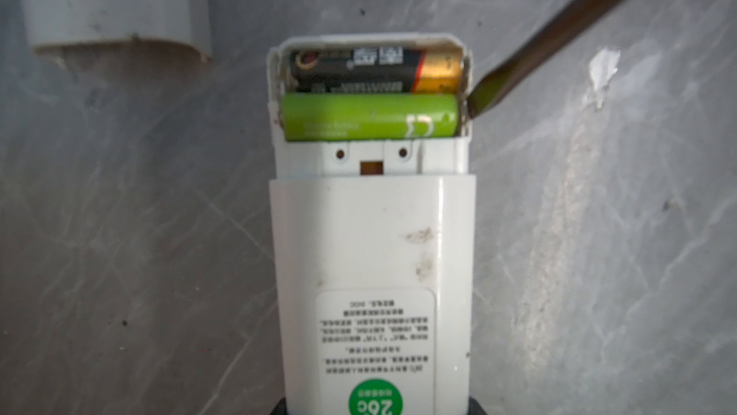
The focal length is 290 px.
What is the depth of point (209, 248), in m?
0.099
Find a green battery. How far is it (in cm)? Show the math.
Pixel: (316, 116)
Edges: (281, 117), (458, 117)
Apparent size = 458 - 281 = 177 px
Actual size ~ 4.4 cm
Distance from the camera = focal length * actual size / apparent size = 290 * 4.4 / 177 = 7.2 cm
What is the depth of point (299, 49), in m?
0.072
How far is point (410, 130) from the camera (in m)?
0.071
